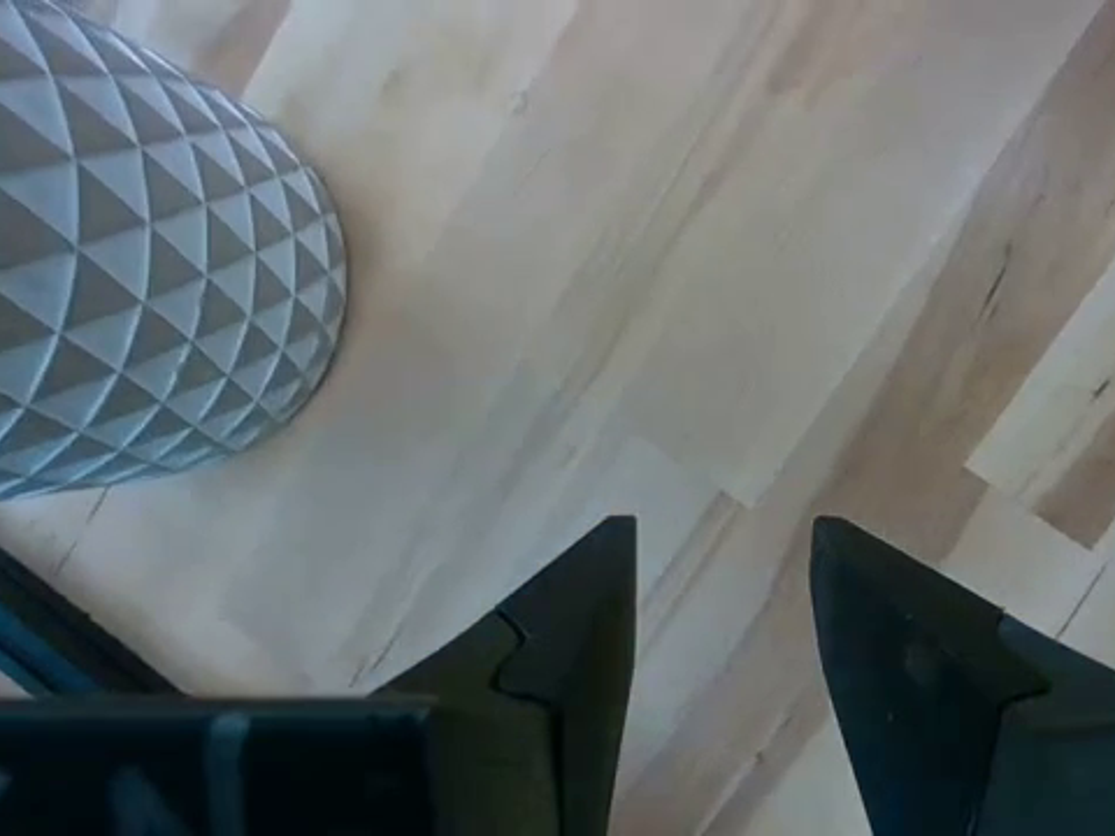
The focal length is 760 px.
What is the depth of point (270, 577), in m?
0.263
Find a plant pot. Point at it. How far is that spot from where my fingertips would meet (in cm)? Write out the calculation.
Where the fingertips would meet: pixel (737, 556), depth ~ 11.0 cm
Plant pot: pixel (128, 337), depth ~ 16.7 cm
Ahead = object depth - fingertip depth = 16.7 - 11.0 = 5.7 cm
Right of the fingertips ~ -13.1 cm
Down from the fingertips ~ -3.9 cm
Straight-line distance = sqrt(ahead**2 + right**2 + down**2) = sqrt(5.7**2 + (-13.1)**2 + (-3.9)**2) = 14.8 cm
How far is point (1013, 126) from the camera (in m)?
0.220
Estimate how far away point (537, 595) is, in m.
0.079
